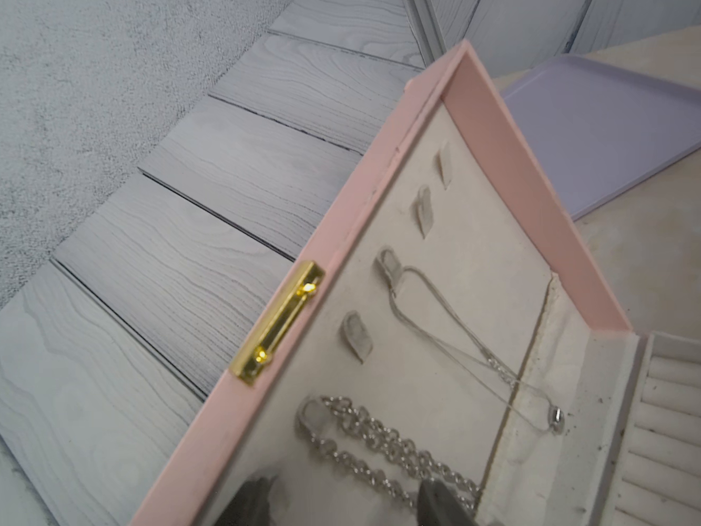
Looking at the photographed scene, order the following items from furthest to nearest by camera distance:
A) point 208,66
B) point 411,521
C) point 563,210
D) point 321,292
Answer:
point 208,66
point 563,210
point 411,521
point 321,292

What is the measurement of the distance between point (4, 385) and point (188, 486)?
39.5 cm

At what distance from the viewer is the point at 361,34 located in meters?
0.553

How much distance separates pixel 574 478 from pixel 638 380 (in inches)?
2.24

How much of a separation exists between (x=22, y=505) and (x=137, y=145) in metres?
0.356

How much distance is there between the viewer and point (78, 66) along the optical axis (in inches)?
13.62

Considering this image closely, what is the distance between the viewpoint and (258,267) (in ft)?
1.490

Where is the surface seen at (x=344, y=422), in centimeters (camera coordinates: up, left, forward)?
(-4.5, 0.2, 10.2)

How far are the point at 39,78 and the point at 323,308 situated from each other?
40.1 cm

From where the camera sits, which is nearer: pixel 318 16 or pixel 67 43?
pixel 67 43

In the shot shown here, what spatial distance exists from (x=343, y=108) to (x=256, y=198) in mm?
192

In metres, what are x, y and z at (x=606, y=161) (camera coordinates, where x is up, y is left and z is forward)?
(0.093, -0.251, 0.371)

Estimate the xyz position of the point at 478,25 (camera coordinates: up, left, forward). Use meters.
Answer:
(0.348, -0.200, 0.595)

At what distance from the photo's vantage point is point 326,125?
1.706 ft

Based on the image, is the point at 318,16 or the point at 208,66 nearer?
the point at 208,66

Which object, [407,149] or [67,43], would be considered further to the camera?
[67,43]

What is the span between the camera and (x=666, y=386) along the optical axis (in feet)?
0.593

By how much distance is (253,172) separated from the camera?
1.485 ft

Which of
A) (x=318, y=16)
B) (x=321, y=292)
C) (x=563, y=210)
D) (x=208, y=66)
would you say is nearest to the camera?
(x=321, y=292)

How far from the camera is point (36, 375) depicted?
328 millimetres

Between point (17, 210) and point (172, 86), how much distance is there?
198 millimetres

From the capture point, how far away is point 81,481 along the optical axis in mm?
337

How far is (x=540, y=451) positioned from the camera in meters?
0.166
